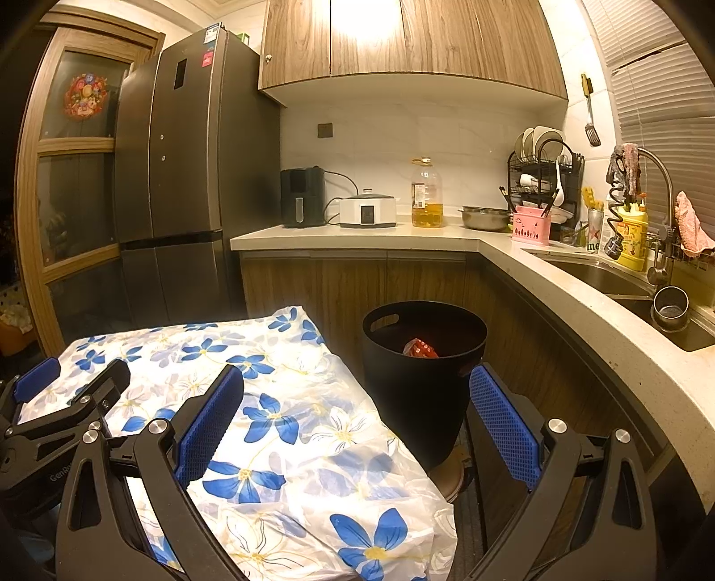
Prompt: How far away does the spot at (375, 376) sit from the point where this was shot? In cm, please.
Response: ~43.5 centimetres

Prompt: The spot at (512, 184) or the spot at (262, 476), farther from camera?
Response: The spot at (512, 184)

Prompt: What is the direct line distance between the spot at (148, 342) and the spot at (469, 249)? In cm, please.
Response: ~104.1 centimetres

